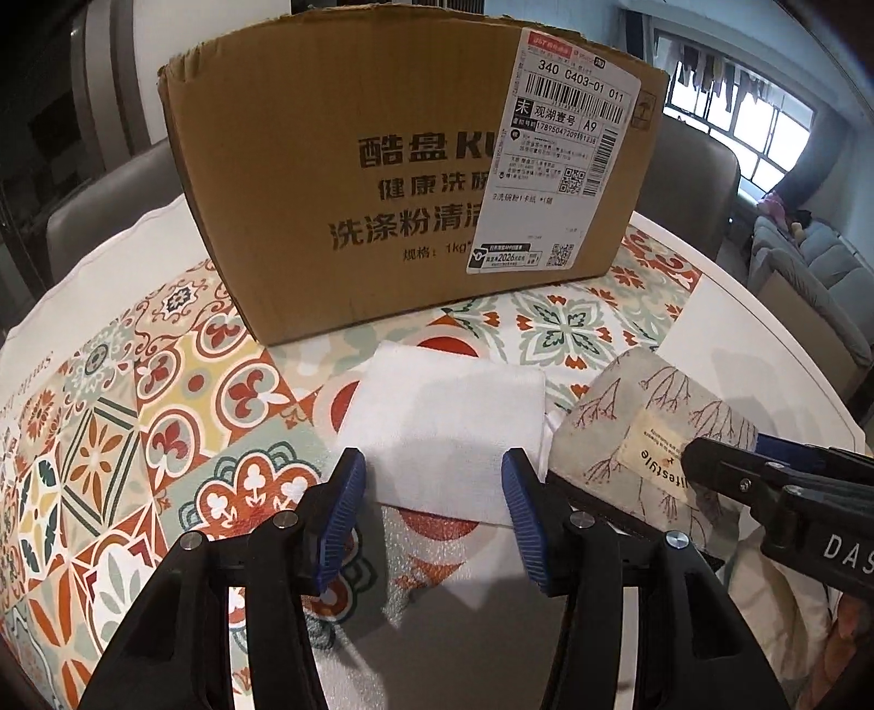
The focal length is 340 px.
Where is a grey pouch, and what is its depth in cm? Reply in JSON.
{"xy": [620, 444], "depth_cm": 11.3}
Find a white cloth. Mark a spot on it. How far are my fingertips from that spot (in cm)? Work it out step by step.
Where the fingertips would meet: at (432, 459), depth ≈ 13.1 cm
White cloth: at (432, 420), depth ≈ 13.6 cm
Forward = object depth - fingertip depth = 13.6 - 13.1 = 0.5 cm
Right of the fingertips ≈ 0.0 cm
Down from the fingertips ≈ -1.5 cm
Distance = sqrt(forward^2 + right^2 + down^2) = sqrt(0.5^2 + 0.0^2 + (-1.5)^2) = 1.6 cm
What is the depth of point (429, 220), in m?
0.13
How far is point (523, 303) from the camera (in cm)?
18.5
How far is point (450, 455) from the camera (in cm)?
12.7
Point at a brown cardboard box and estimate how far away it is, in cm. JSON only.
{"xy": [299, 122], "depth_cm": 8.2}
